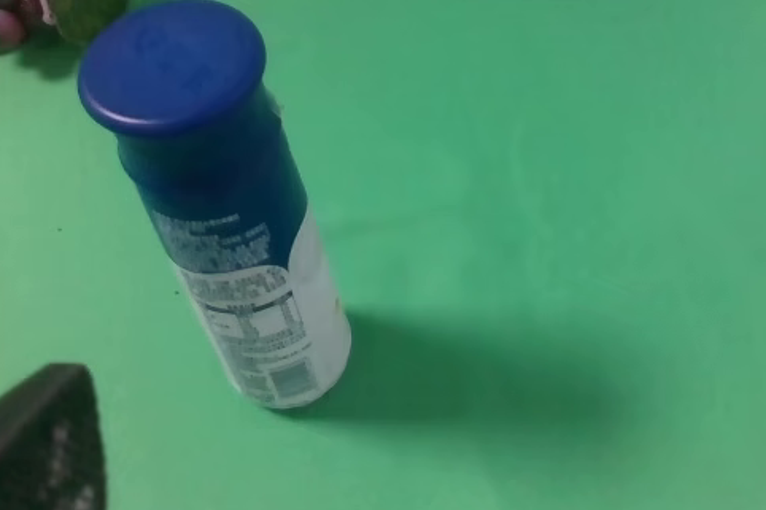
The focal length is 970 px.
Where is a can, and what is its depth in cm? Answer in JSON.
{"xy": [170, 77], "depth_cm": 25.9}
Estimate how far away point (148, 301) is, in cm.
43.0
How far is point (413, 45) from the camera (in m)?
0.520
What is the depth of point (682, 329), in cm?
40.1
